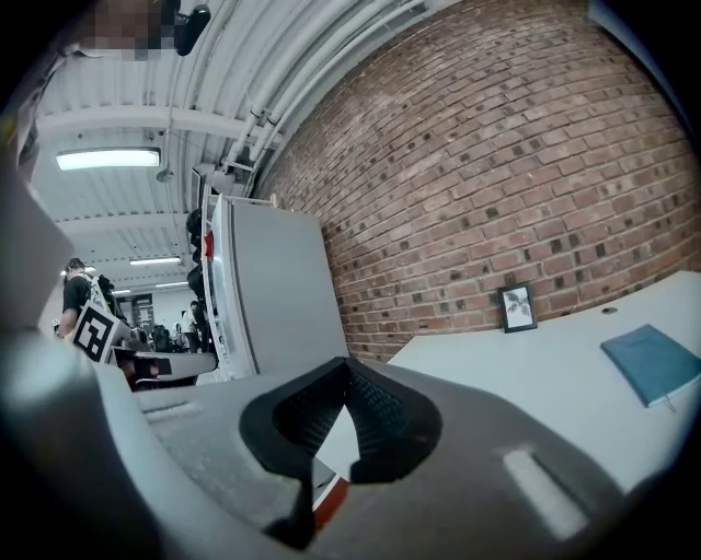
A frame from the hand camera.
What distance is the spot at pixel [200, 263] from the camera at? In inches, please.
35in.

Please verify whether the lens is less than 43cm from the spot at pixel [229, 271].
No.

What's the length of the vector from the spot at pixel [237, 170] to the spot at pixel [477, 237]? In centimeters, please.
224cm.

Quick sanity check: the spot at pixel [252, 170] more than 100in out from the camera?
No.

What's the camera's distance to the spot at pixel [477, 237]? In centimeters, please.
49cm.

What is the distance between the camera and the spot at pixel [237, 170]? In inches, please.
58in.

